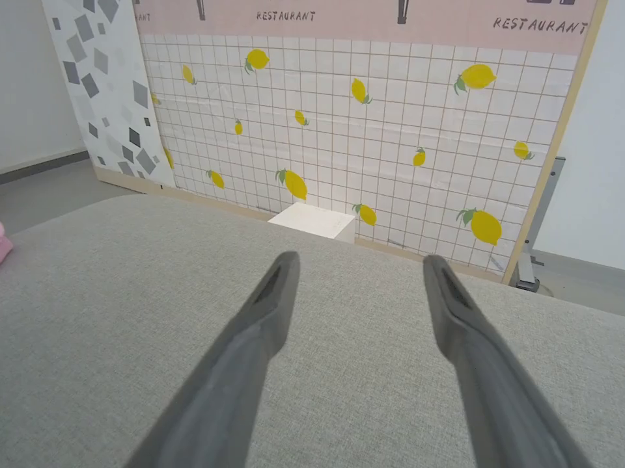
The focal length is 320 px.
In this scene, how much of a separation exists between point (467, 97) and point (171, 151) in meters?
1.05

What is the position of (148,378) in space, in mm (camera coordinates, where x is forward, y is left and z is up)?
(269, 129, -115)

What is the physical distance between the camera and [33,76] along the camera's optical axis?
1.61 m

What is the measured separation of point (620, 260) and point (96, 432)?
3.832ft

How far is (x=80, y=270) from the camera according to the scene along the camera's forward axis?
1.334 ft

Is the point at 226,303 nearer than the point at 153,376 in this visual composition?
No

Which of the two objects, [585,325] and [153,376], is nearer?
[153,376]

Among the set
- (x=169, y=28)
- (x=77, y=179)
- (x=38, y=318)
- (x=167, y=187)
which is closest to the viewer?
(x=38, y=318)

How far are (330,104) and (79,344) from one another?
766 millimetres

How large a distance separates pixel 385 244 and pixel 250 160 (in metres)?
0.53

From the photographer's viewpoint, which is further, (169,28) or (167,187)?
(167,187)

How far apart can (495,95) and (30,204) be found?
5.896ft

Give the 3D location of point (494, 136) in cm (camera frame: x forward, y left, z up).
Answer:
(69.5, -41.8, 22.4)

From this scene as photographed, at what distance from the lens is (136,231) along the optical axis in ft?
1.61

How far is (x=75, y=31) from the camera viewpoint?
1.22 meters

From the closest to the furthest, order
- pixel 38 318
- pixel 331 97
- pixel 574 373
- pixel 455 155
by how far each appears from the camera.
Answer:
pixel 574 373 → pixel 38 318 → pixel 455 155 → pixel 331 97

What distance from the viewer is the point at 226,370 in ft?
0.24

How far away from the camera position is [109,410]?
24.8cm

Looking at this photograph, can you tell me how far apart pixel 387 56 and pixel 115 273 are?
2.329 ft

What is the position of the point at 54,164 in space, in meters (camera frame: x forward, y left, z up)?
(1.808, 1.343, 0.367)

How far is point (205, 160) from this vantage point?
1215mm

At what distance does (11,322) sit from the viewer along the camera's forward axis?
33.4 cm

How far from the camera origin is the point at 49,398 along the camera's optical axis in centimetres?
26.0
